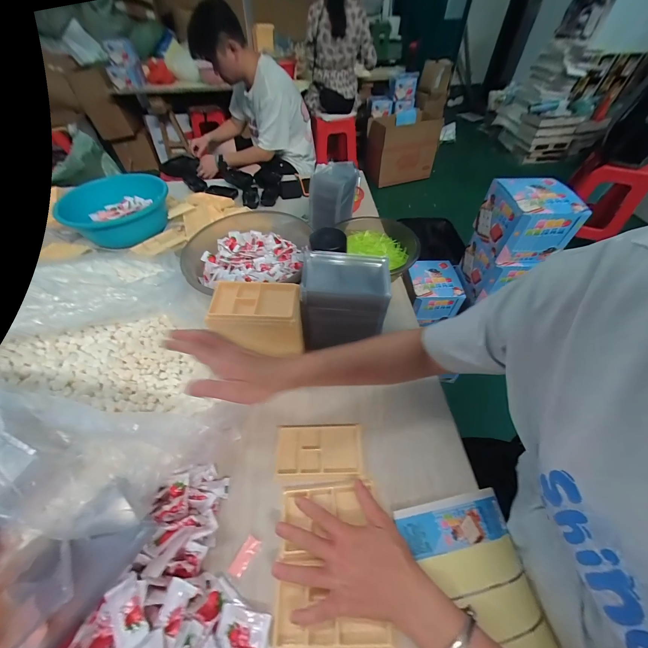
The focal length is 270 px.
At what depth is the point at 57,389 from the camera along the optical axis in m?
0.47

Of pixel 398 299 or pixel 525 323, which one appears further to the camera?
pixel 398 299

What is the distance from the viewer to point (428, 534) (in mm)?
352

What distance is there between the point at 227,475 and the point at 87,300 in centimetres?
34.5

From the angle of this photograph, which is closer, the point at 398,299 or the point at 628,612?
the point at 628,612

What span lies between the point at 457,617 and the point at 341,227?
2.319 ft

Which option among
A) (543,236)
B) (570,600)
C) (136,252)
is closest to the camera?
(570,600)

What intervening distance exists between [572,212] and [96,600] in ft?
3.29

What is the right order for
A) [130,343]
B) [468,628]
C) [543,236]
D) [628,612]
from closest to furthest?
[628,612] < [468,628] < [130,343] < [543,236]

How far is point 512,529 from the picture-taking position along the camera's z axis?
1.256 ft

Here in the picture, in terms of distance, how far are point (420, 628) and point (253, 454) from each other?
27.8 cm

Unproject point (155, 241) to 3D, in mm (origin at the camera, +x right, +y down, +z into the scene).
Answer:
(-470, -232, 763)

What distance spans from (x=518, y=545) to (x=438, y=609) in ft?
0.59

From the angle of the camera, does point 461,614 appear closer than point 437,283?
Yes

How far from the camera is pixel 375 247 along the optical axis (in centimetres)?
69.7

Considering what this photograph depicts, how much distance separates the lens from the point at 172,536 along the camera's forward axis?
0.33 metres

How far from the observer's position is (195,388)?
30.8 cm

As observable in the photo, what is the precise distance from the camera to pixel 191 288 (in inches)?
20.42

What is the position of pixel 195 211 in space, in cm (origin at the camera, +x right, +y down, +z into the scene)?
(-38.7, -34.0, 82.4)

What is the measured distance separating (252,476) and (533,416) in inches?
14.51

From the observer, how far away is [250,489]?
399mm

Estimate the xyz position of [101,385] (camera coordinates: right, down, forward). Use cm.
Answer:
(-38.1, 10.6, 46.7)

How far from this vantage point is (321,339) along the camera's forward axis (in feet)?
1.68
